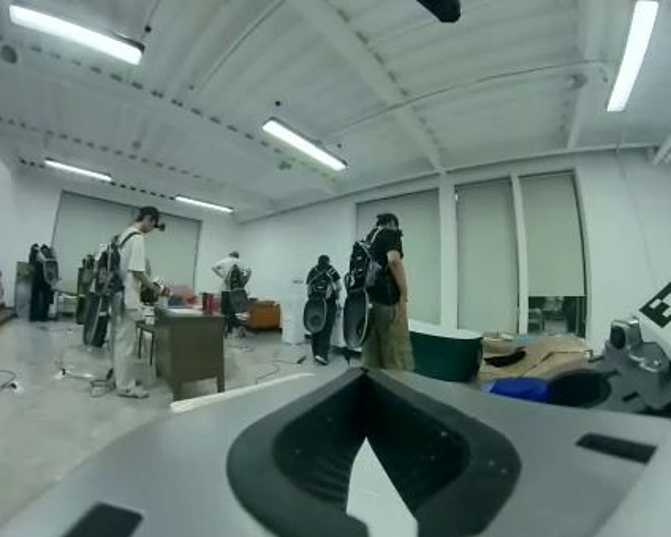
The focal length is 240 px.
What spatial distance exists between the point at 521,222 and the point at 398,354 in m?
2.478

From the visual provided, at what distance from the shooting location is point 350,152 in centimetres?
330.2

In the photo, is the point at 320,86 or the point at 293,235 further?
the point at 293,235

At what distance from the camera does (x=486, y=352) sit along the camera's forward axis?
6.470 ft

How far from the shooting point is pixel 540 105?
1.681 m

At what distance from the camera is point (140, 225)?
1.850 metres

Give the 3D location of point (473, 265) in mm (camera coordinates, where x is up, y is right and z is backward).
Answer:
(28, 1958, -3071)

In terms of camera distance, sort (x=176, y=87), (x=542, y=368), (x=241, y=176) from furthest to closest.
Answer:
1. (x=241, y=176)
2. (x=176, y=87)
3. (x=542, y=368)

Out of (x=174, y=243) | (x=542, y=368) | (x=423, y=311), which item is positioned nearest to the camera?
(x=542, y=368)

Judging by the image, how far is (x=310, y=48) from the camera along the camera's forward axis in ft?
5.082

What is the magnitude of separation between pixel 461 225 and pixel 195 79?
3.768m

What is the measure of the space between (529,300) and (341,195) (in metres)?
3.692

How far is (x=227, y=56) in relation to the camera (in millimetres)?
1593

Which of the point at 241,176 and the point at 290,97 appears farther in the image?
the point at 241,176

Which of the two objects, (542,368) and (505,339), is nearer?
(542,368)

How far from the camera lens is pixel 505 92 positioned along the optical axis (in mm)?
1678

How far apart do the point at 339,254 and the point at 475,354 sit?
2907 millimetres

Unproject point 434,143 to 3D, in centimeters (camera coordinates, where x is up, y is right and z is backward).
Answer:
(168.9, 130.9, -281.0)

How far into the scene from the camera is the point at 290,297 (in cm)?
450.1

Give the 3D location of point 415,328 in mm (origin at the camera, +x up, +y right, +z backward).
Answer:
(-720, 929, -2692)

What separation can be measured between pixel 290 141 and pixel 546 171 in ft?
10.866

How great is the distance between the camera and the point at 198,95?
2.081 meters

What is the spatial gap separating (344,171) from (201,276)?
4.512 m
